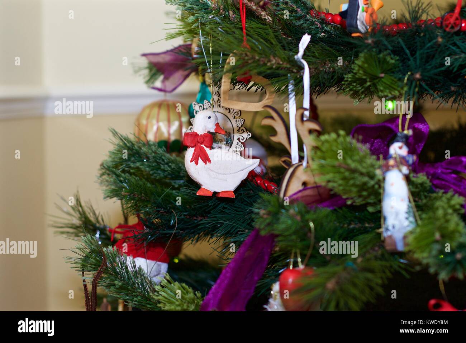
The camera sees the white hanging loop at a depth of fifty-two centimetres.
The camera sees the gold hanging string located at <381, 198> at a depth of forty-five centimetres.
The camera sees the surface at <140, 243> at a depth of sixty-two centimetres.
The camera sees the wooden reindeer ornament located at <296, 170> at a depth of forty-nine centimetres.
